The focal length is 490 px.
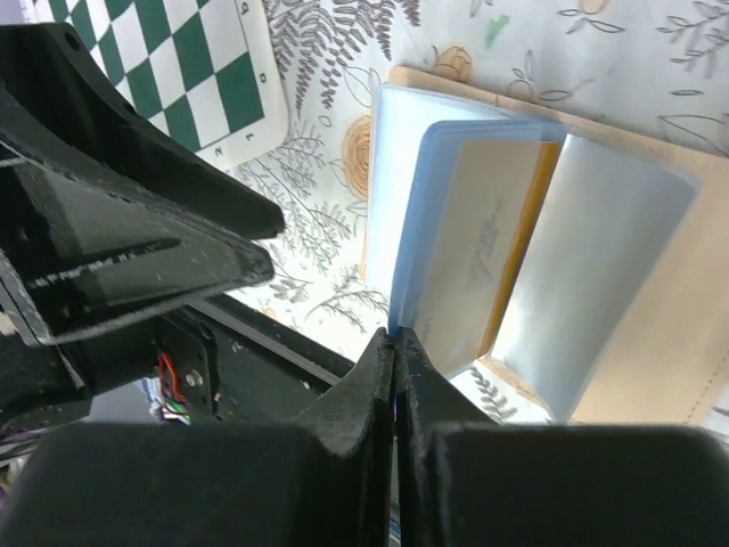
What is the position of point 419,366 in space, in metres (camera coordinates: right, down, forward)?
(0.013, 0.021, 0.110)

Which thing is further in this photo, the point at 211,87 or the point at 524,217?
the point at 211,87

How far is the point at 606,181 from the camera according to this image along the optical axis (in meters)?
0.159

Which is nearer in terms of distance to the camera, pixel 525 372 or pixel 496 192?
pixel 496 192

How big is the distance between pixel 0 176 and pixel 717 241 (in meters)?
0.222

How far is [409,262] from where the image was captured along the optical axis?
136mm

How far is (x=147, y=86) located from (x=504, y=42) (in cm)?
28.0

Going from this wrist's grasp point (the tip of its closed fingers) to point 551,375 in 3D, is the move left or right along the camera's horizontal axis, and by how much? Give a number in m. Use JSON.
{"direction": "right", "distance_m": 0.064}

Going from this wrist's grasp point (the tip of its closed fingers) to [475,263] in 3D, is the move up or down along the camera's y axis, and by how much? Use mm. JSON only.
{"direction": "up", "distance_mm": 23}

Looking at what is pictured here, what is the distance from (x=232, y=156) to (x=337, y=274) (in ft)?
0.345

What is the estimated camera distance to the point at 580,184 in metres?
0.165

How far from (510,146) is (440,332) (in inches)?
2.53

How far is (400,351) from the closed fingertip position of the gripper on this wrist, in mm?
26

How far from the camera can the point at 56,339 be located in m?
0.180

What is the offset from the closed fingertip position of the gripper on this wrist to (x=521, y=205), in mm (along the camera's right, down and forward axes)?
(45, -43, 19)

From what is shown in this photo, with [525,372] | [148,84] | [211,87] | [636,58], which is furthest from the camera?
[148,84]

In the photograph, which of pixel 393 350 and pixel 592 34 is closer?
pixel 393 350

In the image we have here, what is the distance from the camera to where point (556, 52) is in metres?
0.165

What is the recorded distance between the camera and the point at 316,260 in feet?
0.918

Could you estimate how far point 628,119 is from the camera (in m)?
0.154

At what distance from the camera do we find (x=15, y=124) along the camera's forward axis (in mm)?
155

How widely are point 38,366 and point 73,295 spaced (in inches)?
8.63

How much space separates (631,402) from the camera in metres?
0.171

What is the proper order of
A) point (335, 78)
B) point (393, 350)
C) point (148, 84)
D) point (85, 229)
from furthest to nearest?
point (148, 84), point (335, 78), point (85, 229), point (393, 350)

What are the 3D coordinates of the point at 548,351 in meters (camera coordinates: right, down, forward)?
(0.072, 0.030, 0.187)

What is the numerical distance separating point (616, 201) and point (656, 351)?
0.174 ft

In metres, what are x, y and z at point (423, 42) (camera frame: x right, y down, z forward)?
(0.024, -0.094, 0.201)
